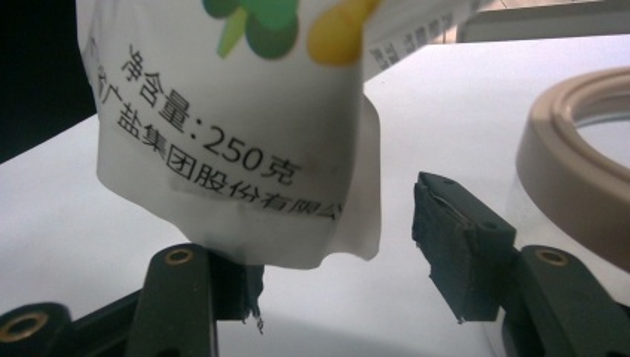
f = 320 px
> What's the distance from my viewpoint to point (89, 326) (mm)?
61 mm
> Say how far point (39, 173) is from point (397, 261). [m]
0.338 m
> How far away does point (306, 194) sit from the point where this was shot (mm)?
68 mm
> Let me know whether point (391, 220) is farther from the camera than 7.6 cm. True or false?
True
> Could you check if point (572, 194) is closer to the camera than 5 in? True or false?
True
